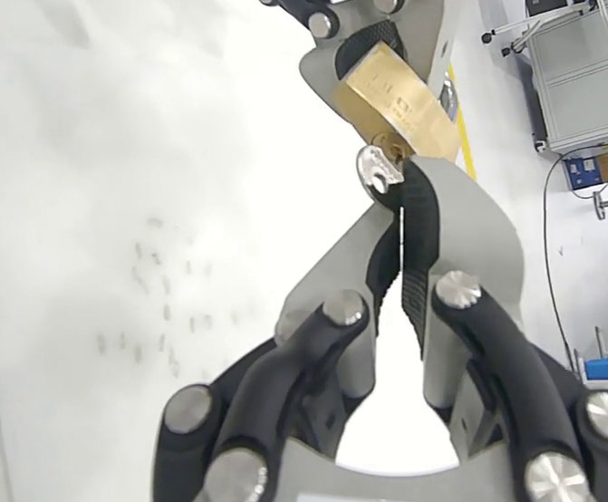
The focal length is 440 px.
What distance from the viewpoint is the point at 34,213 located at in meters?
0.224

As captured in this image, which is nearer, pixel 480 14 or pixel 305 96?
pixel 305 96

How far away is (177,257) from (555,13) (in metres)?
3.130

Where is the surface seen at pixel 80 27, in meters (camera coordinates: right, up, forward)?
(-0.125, 0.124, 0.242)

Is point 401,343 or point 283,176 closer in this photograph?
point 283,176

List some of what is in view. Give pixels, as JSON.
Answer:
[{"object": "silver key", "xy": [377, 168]}]

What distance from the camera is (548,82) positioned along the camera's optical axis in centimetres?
282.2

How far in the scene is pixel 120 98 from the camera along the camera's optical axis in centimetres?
25.4

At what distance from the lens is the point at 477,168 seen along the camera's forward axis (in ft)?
7.377

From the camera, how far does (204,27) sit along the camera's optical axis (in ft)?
0.961

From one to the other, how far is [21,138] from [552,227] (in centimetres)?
342.8

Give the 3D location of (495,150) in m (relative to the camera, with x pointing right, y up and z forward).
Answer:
(1.186, 0.610, 2.443)

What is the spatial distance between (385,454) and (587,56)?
3.345 m

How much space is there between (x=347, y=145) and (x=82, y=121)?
0.679 feet

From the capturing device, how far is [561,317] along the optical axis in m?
2.817

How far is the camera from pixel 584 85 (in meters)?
2.650

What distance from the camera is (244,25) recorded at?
1.034 ft

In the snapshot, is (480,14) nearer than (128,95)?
No
